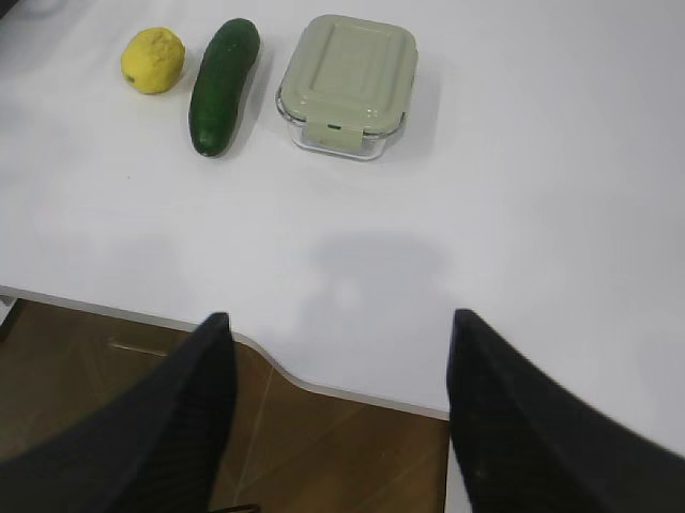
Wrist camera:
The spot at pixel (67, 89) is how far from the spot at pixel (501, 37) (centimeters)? 44.2
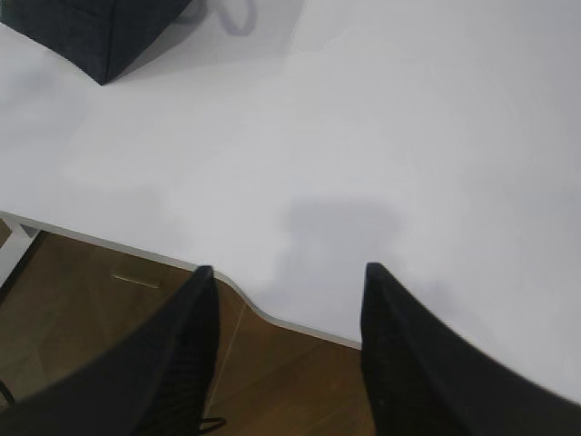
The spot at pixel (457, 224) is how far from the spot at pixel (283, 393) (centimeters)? 85.7
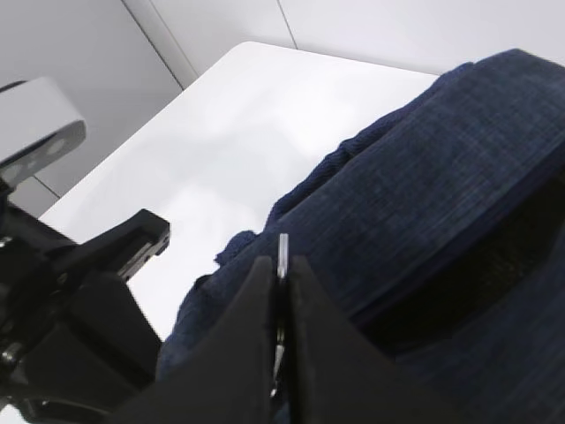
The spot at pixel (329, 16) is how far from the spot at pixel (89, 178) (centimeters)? 42.9
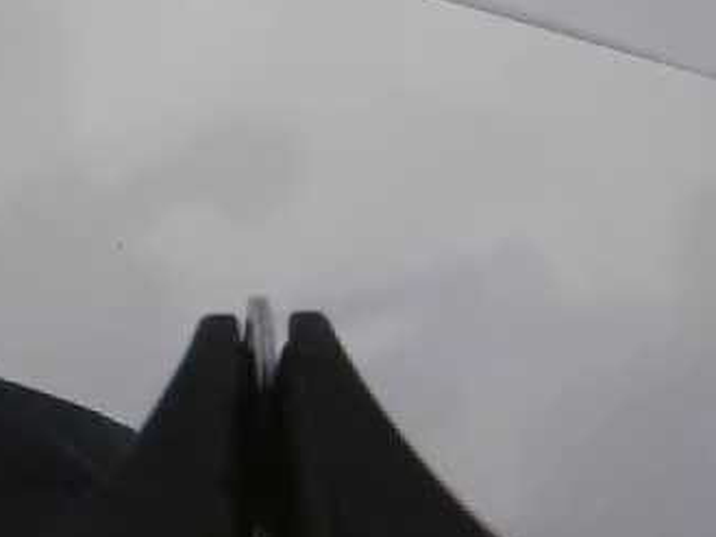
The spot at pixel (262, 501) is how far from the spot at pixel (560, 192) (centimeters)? 32.5
